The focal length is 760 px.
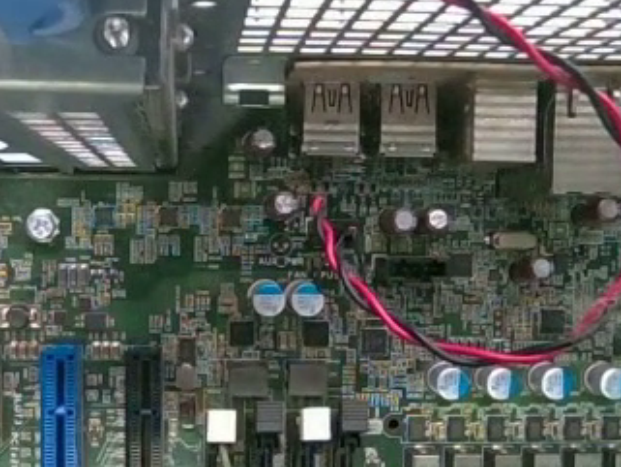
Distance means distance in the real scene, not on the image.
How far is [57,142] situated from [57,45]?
1.91 inches

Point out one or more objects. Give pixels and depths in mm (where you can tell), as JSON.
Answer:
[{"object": "green motherboard", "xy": [175, 262], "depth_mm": 188}, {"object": "red-black wire", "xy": [540, 57]}]

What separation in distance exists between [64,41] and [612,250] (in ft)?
0.547

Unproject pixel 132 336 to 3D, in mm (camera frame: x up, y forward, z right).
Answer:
(-26, 186, -45)

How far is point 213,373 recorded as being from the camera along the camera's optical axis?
19.0 centimetres

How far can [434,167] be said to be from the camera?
0.651 ft

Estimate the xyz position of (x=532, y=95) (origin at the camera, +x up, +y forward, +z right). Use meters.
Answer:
(0.029, 0.173, 0.047)

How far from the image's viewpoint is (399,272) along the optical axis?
18.9 centimetres

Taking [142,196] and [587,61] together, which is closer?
[587,61]

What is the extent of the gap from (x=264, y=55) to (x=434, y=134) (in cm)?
4.8

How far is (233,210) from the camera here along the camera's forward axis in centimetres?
19.1

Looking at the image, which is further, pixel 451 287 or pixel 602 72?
pixel 451 287

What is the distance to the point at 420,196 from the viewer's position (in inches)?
7.80

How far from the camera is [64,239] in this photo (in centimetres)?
18.4

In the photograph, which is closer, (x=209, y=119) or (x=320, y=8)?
(x=320, y=8)

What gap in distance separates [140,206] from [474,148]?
0.262 ft

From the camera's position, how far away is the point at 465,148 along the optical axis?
0.175 metres

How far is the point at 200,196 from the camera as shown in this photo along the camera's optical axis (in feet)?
0.622
